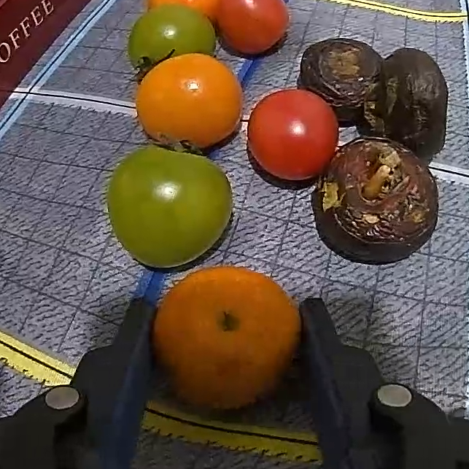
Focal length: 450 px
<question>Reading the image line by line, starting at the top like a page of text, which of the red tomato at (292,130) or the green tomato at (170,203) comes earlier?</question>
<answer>the red tomato</answer>
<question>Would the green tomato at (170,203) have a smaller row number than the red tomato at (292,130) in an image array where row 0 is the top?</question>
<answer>no</answer>
